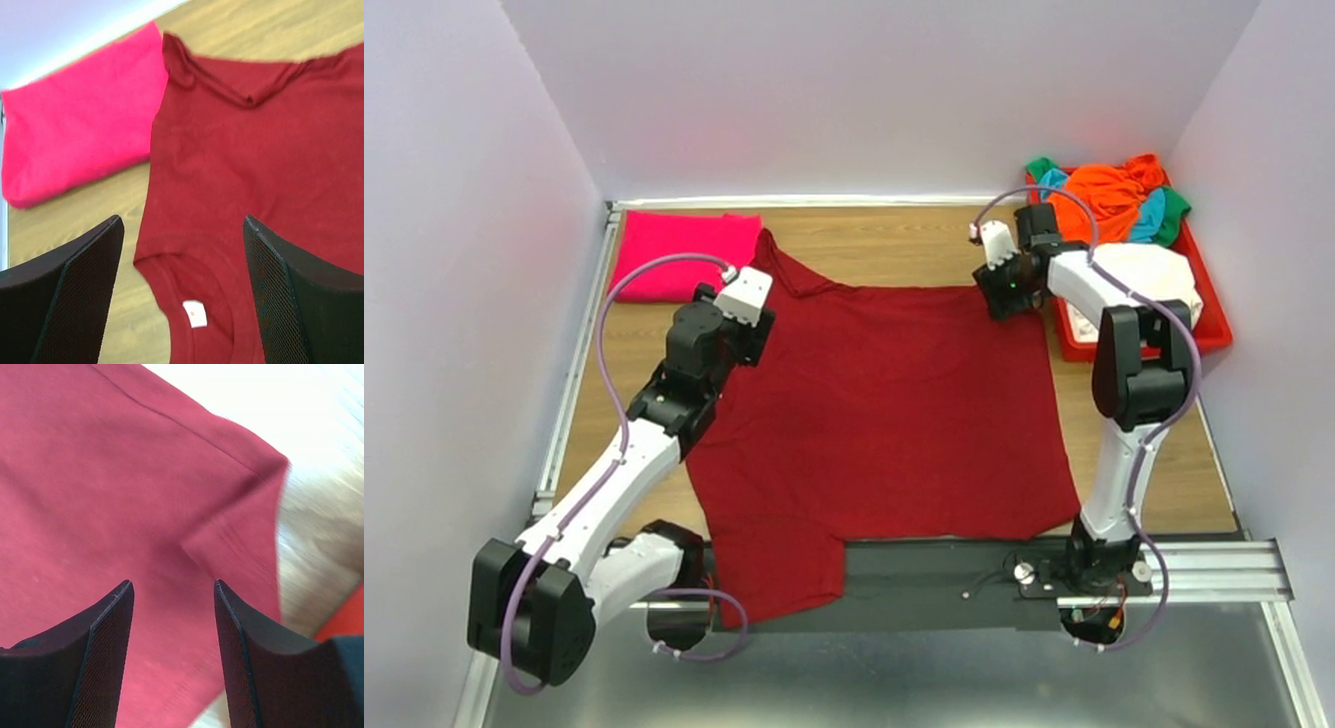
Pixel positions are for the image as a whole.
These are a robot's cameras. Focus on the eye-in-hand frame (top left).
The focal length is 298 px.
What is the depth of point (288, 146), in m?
0.34
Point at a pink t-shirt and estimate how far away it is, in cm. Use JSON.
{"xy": [78, 129], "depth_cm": 41.6}
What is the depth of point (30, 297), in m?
0.07
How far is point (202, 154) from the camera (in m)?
0.36
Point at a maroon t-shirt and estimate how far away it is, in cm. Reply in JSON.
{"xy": [313, 167], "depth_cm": 32.3}
